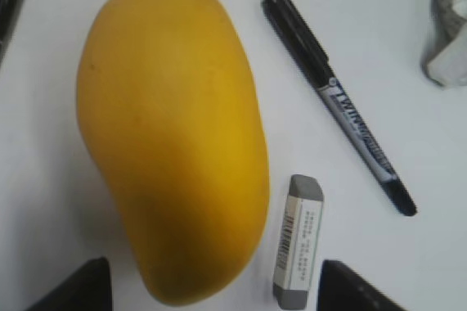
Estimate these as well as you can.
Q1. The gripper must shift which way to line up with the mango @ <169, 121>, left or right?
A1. Left

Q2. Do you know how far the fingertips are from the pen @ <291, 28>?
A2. About 120 mm

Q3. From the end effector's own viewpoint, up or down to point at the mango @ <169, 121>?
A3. Up

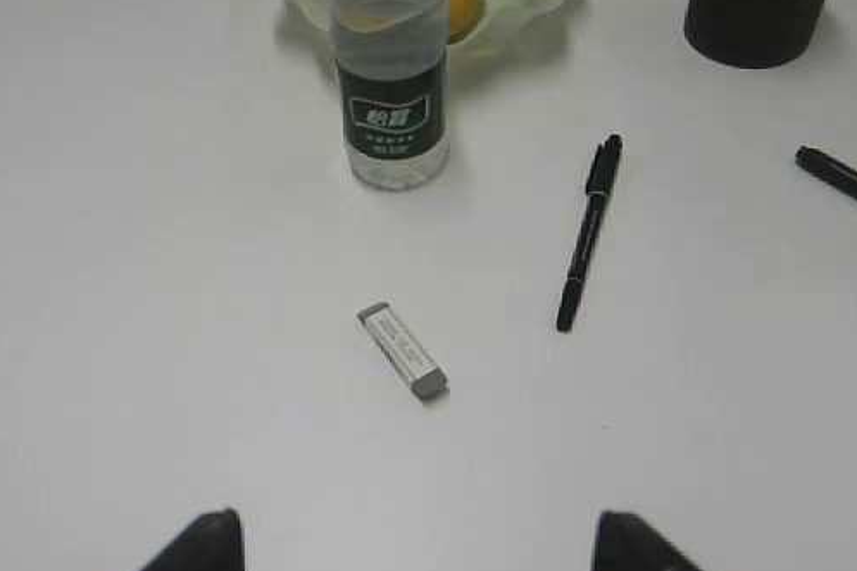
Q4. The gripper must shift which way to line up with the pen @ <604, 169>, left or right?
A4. Right

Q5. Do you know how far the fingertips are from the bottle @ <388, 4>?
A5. About 344 mm

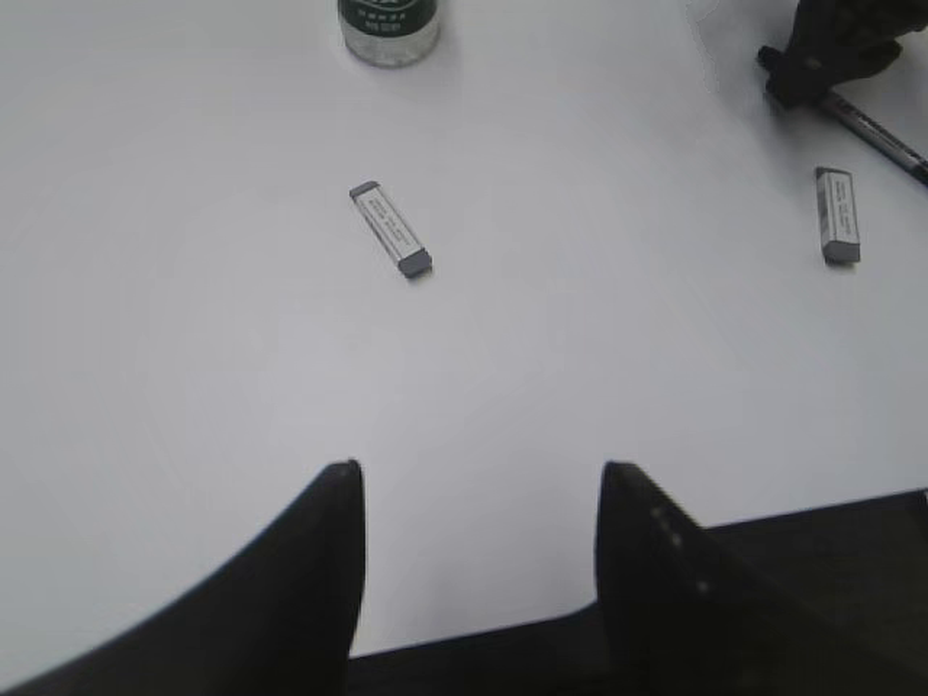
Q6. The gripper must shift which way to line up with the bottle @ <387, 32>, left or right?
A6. Left

